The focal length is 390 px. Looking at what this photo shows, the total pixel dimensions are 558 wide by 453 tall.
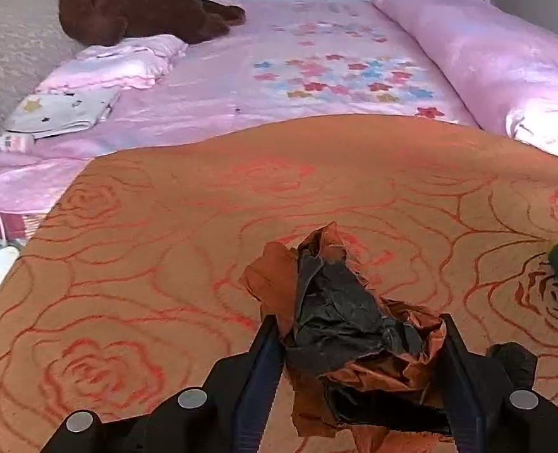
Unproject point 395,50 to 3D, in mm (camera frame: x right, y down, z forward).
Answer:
(335, -537, 1060)

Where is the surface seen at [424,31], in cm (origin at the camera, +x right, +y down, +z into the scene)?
(40.6, -58.6, 99.5)

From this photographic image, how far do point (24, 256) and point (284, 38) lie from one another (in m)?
1.199

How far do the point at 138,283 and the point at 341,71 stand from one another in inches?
33.03

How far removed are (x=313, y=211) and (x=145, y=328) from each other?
0.130m

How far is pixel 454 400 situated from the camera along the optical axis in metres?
0.079

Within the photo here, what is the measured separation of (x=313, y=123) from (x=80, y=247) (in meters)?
0.258

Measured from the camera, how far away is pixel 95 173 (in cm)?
30.4

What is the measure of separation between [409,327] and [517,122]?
59.1 cm

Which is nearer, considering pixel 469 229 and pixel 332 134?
pixel 469 229

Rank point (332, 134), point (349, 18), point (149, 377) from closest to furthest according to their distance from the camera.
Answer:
1. point (149, 377)
2. point (332, 134)
3. point (349, 18)

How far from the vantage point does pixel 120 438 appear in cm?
7.2

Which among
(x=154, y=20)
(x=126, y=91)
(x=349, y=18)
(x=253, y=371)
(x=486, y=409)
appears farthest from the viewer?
(x=349, y=18)

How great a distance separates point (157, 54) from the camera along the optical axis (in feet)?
3.224

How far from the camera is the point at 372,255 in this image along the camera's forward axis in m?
0.225

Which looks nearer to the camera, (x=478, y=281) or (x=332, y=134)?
(x=478, y=281)

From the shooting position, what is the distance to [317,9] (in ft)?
5.657

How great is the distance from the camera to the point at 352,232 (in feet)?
0.792

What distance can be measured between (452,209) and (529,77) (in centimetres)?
53.9

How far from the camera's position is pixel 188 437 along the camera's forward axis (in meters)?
0.067

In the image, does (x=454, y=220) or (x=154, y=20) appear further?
(x=154, y=20)

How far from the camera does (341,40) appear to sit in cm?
116.1

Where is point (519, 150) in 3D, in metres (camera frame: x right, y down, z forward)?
(0.247, -0.082, 0.346)
